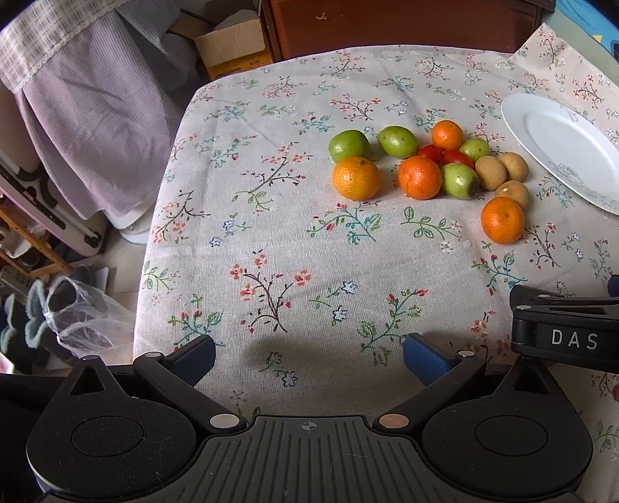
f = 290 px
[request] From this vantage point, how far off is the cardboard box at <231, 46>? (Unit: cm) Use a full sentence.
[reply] The cardboard box at <231, 46> is at a depth of 39.8 centimetres.
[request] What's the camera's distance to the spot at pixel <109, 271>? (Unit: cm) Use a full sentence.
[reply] In camera coordinates, the spot at pixel <109, 271> has a depth of 64.1 centimetres.
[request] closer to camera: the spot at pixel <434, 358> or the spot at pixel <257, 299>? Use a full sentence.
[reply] In the depth comparison of the spot at pixel <434, 358> and the spot at pixel <257, 299>, the closer one is the spot at pixel <434, 358>.
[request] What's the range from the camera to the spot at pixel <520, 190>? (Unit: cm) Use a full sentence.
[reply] Along the camera's viewing axis, the spot at pixel <520, 190> is 16.6 centimetres out.
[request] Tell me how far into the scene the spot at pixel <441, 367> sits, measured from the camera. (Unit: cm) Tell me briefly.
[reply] The depth of the spot at pixel <441, 367> is 10.0 centimetres.
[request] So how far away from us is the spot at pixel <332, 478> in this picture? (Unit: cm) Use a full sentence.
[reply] The spot at pixel <332, 478> is at a depth of 4.4 centimetres.
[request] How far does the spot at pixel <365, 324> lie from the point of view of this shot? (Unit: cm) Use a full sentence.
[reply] From where the picture was taken, the spot at pixel <365, 324> is about 16.4 centimetres away.
